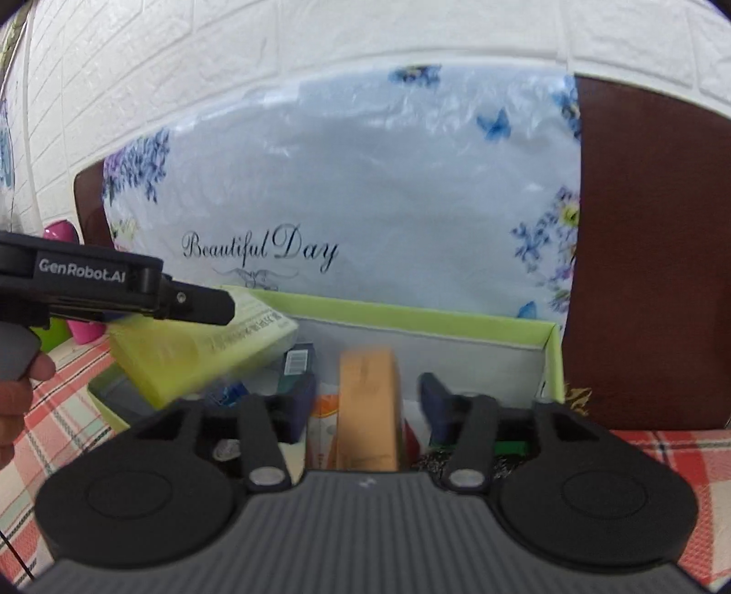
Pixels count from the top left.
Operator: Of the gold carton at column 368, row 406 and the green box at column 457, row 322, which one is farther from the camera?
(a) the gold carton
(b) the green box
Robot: b
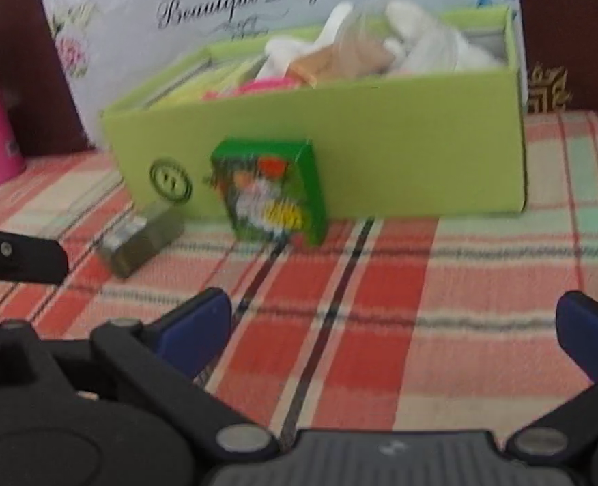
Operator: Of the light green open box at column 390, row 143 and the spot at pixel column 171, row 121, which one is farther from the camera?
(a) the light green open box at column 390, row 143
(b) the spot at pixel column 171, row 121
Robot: b
